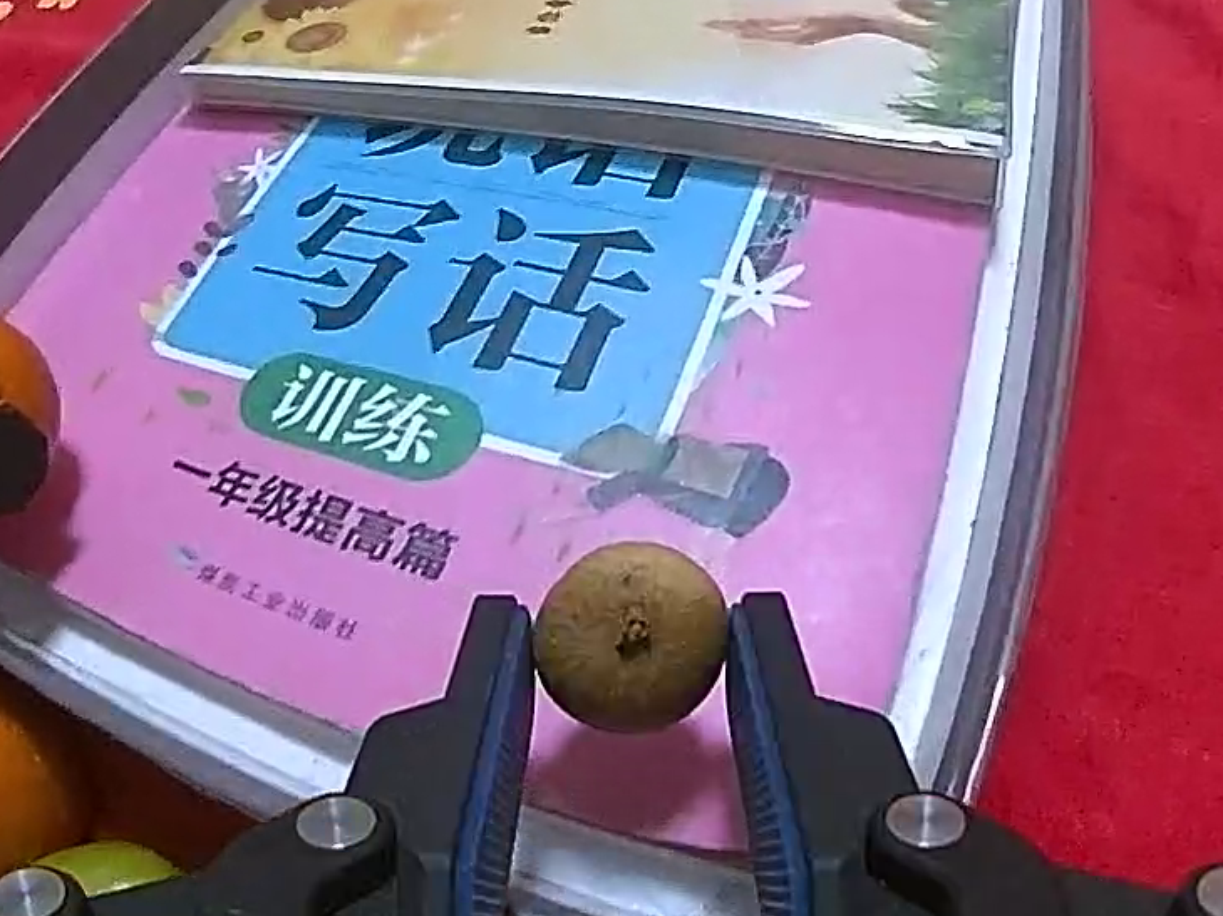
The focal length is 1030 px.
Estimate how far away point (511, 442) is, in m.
0.180
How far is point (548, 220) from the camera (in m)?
0.212
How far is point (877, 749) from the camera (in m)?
0.086
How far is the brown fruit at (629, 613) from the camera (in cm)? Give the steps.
Real size ≈ 2.1 cm
Endpoints: (629, 543), (629, 730)
Size in the image = 730 - 543 = 187 px
Depth = focal length * real size / size in the image = 1030 * 2.1 / 187 = 11.6 cm
